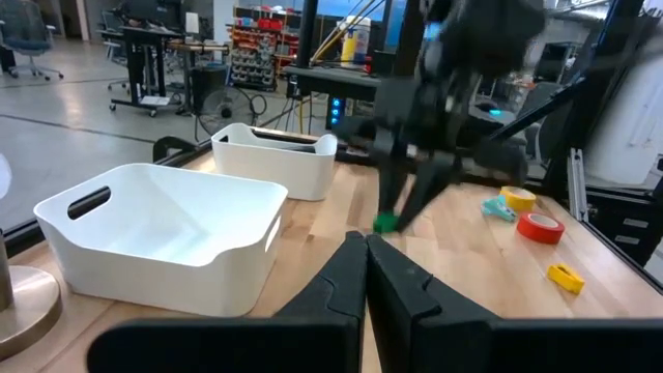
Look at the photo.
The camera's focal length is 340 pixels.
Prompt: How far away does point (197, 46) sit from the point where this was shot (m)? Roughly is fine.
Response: 3.39 meters.

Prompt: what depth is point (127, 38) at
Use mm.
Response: 3137 millimeters.

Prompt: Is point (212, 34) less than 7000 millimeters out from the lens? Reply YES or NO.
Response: YES.

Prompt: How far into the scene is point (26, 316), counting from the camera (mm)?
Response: 250 millimeters.

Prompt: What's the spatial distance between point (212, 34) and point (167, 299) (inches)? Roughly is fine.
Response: 162 inches.

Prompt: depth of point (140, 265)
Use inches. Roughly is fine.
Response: 11 inches.

